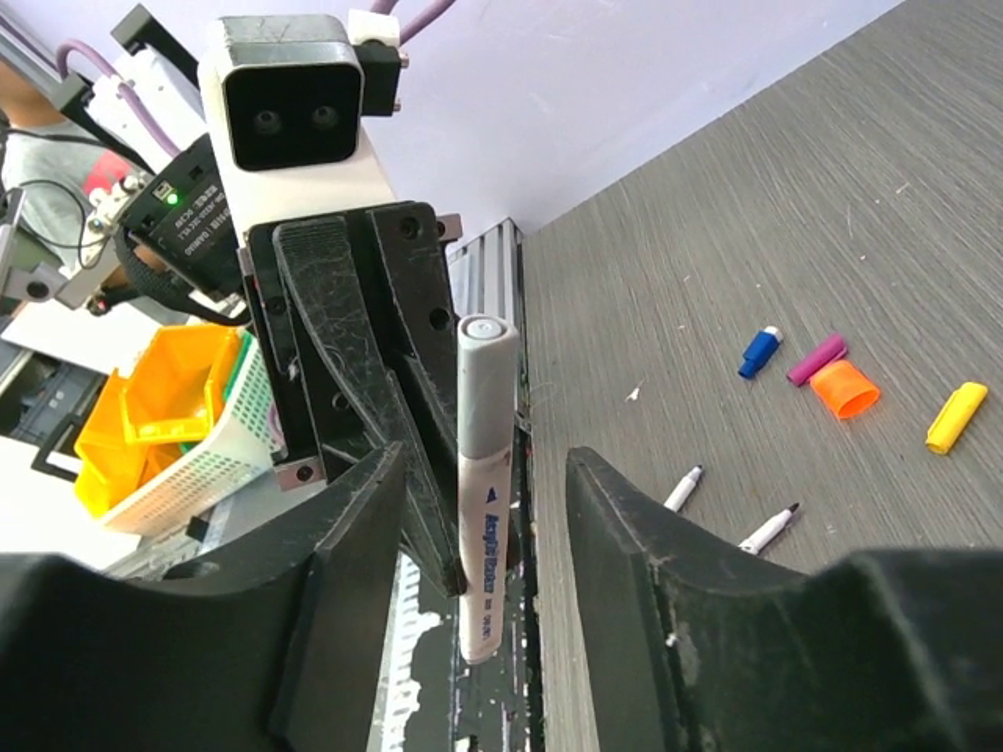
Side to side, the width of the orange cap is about 0.033 metres.
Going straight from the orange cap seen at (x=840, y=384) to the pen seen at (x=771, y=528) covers 0.098 metres.
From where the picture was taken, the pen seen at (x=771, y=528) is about 0.355 metres away.
